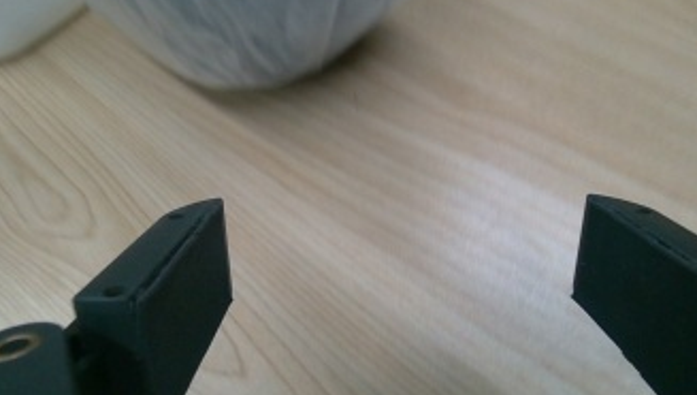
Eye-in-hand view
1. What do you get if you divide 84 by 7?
Dividing 84 by 7 gives 12.
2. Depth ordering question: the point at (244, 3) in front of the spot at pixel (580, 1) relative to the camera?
yes
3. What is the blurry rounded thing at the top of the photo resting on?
The wood-grain surface
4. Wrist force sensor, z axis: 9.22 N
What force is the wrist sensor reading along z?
9.22 N
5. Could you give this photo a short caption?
Open gripper above a wooden surface
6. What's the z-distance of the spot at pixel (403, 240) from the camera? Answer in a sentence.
The spot at pixel (403, 240) appears at a camera distance of 153 mm.
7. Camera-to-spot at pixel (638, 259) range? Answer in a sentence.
The camera is separated from the spot at pixel (638, 259) by 77 mm.
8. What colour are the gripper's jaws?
Black
